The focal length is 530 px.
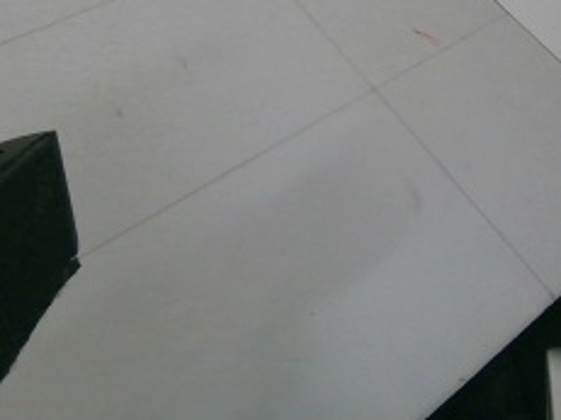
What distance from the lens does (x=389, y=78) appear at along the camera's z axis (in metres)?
0.223

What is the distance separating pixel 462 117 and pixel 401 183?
0.045 m

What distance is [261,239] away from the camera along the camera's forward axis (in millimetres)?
186

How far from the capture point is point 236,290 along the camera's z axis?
178 mm

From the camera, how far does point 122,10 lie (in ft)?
0.711

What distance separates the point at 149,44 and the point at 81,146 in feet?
0.173

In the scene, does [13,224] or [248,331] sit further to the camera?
[248,331]

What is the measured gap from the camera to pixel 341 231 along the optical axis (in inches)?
7.55

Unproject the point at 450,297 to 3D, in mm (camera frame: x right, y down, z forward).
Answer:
(61, 31, 188)

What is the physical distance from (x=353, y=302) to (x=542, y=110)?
127mm

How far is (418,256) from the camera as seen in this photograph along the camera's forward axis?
0.630 feet

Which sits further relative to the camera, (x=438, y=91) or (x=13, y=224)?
(x=438, y=91)

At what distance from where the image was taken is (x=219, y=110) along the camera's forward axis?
0.205 meters

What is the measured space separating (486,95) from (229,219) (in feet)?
0.416

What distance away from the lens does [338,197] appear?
0.646 feet

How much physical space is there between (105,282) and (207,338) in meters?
0.038

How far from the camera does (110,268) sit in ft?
0.573

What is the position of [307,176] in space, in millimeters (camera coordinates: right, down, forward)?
(10, -13, 199)

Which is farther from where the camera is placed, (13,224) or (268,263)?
(268,263)

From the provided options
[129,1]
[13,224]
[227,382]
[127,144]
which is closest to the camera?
[13,224]

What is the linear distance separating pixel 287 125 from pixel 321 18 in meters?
0.059

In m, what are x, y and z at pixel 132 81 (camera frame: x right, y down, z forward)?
(-0.057, -0.050, 0.204)

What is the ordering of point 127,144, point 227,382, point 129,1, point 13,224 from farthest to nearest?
point 129,1 → point 127,144 → point 227,382 → point 13,224
